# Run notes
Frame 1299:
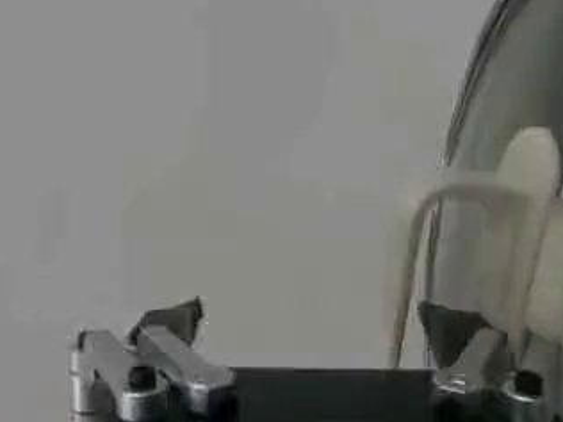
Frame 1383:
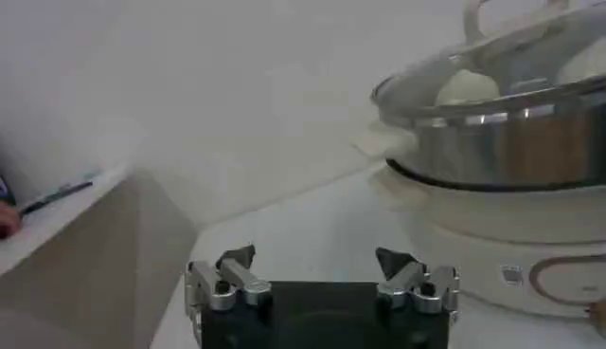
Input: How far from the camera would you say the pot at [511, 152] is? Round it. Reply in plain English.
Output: 8 in from the camera.
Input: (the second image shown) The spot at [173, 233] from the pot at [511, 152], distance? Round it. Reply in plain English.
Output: About 29 in, straight-line.
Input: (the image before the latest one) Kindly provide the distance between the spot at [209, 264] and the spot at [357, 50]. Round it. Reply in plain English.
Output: It comes to 10 in.
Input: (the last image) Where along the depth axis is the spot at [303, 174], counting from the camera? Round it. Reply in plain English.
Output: Approximately 29 in.
